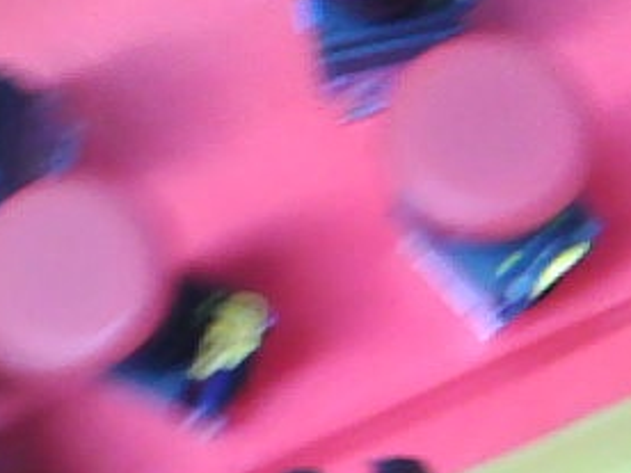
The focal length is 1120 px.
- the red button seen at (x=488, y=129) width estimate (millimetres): 34
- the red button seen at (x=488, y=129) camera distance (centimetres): 20
